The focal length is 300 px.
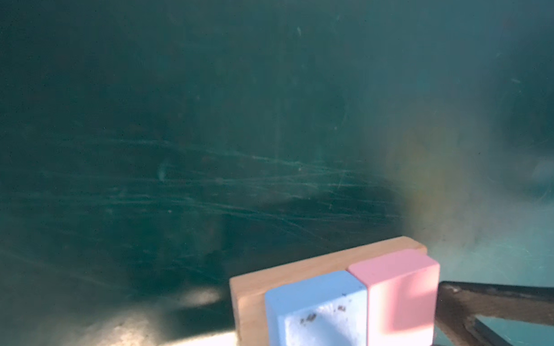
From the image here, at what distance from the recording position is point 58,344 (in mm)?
90

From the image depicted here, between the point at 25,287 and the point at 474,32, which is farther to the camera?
the point at 474,32

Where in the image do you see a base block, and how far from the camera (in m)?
(253, 300), 0.091 m

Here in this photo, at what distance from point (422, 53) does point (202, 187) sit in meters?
0.089

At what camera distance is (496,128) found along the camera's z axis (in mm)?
129

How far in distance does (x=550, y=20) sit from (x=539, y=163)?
0.062 meters

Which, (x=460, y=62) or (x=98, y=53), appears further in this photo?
(x=460, y=62)

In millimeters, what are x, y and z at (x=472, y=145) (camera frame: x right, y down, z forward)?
(87, -11, 126)

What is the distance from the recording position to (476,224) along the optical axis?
0.136m

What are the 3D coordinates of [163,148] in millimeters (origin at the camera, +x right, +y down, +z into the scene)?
(-30, -5, 91)

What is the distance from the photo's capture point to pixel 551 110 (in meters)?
0.139

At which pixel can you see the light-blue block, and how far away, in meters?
[314, 327], 0.081 meters

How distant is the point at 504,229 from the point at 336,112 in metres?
0.118

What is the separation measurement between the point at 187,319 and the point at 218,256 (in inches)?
0.86

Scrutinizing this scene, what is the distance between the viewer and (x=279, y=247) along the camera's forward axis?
10.6 centimetres

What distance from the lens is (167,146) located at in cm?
9.1

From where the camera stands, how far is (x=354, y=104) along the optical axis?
0.106 m

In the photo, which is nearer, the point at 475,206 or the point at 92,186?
the point at 92,186

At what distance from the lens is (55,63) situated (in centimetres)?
8.2
